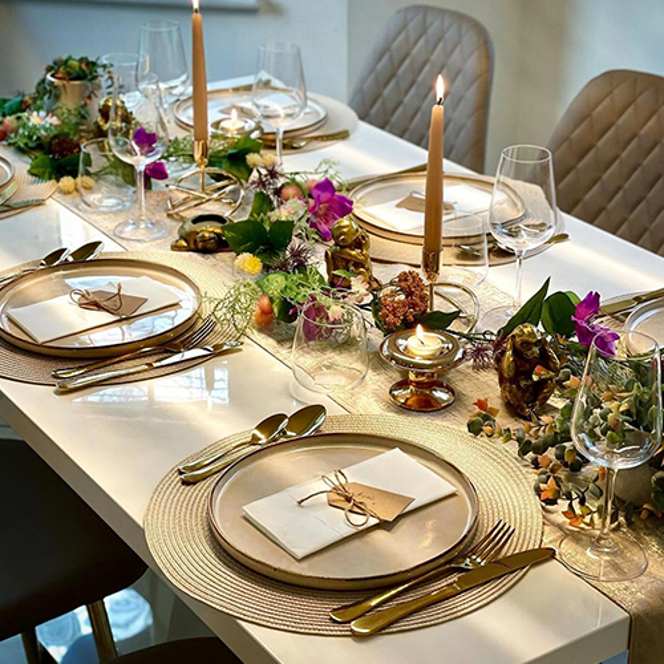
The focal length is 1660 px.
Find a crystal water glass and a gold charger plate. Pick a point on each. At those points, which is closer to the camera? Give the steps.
Crystal water glass: pixel (521, 213), depth ≈ 199.2 cm
Gold charger plate: pixel (355, 550), depth ≈ 157.0 cm
Comparison: 157.0 < 199.2
Closer: gold charger plate
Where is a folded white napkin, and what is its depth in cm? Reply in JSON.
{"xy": [330, 519], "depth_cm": 160.3}
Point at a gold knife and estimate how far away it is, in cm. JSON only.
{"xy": [449, 590], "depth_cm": 153.0}
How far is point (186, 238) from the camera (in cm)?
231.3
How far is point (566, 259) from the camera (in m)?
2.29
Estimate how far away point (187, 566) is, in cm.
156.0
